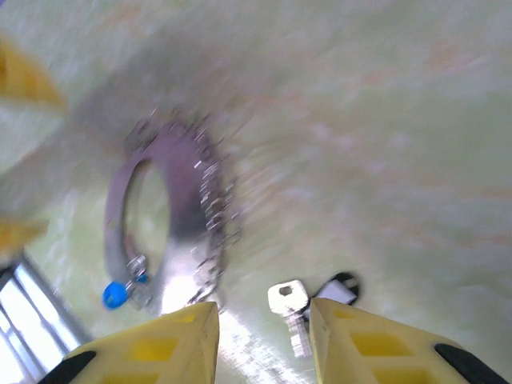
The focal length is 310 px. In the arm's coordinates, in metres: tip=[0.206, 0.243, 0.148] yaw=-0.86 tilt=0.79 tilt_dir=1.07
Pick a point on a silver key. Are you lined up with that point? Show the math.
Silver key: at (289, 299)
Spot straight below the gripper: (329, 298)
Error right in the picture ≈ -0.028 m
Error up in the picture ≈ -0.001 m
Picture right, in the arm's axes = (cos(yaw), sin(yaw)) = (cos(-0.86), sin(-0.86)) = (0.652, -0.758)
Picture up, in the arm's axes = (-sin(yaw), cos(yaw)) = (0.758, 0.652)
Move = error right × picture right + error up × picture up = -0.028 × (0.652, -0.758) + (-0.001) × (0.758, 0.652) = (-0.019, 0.021) m
Target = tip + move = (0.206, 0.243) + (-0.019, 0.021) = (0.187, 0.264) m
Length of the move = √((-0.019)² + 0.021²) = 0.028 m
Lined up (within 0.02 m)? 0.028 ≥ 0.02, so no
